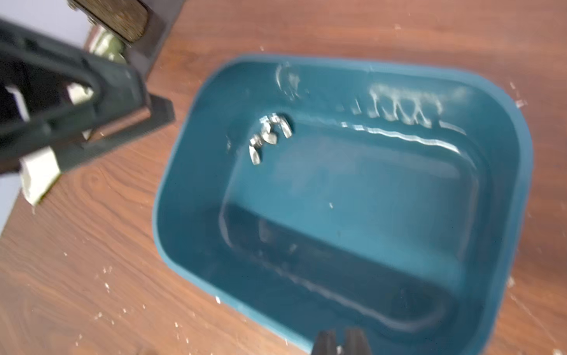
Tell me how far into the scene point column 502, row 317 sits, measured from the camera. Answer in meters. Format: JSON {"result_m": 0.144}
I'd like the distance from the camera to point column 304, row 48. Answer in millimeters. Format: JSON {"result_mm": 295}
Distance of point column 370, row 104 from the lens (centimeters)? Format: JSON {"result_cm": 19.7}
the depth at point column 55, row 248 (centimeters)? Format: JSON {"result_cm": 42.3}
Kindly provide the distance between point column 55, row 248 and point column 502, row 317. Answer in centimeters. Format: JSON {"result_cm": 53.5}
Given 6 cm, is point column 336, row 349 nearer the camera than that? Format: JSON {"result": false}
